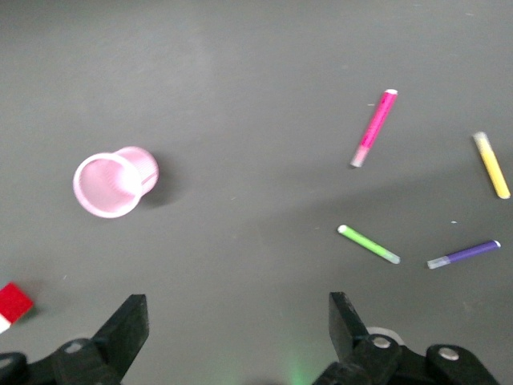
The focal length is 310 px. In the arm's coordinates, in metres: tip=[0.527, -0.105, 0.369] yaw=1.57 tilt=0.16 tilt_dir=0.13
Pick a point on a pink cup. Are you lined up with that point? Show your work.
Pink cup: at (115, 181)
Spot straight below the gripper: (248, 178)
Offset right in the picture ≈ -0.222 m
Offset up in the picture ≈ 0.001 m
Picture right, in the arm's axes = (cos(yaw), sin(yaw)) = (cos(1.57), sin(1.57)) = (0.001, 1.000)
Picture up, in the arm's axes = (-sin(yaw), cos(yaw)) = (-1.000, 0.001)
Move = offset right × picture right + offset up × picture up = -0.222 × (0.001, 1.000) + 0.001 × (-1.000, 0.001) = (-0.001, -0.222) m
Goal = tip + move = (0.527, -0.105) + (-0.001, -0.222) = (0.526, -0.327) m
Length of the move = √((-0.001)² + (-0.222)²) = 0.222 m
Lined up (within 0.02 m)? 0.222 ≥ 0.02, so no
